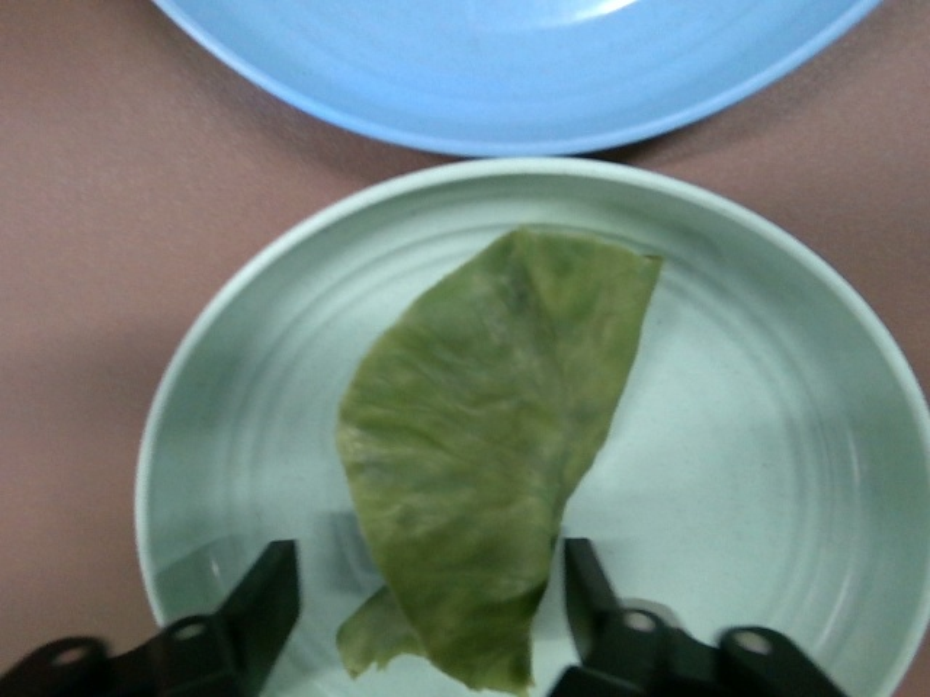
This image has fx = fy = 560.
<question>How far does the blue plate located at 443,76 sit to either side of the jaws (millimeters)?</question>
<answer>right 5 millimeters</answer>
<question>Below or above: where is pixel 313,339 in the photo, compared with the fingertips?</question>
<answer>above</answer>
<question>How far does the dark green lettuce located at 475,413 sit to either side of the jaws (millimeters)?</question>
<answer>right 12 millimeters</answer>
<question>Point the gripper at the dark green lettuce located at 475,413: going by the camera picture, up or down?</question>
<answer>up</answer>
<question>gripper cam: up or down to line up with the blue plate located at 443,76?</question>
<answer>up</answer>
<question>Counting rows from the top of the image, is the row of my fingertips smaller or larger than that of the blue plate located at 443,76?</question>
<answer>larger</answer>
